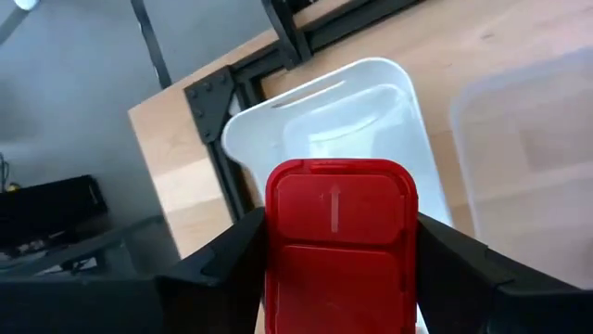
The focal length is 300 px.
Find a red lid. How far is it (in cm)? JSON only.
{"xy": [343, 202], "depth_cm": 9.2}
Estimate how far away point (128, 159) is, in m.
1.598
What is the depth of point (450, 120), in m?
0.238
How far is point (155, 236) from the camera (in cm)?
147.5
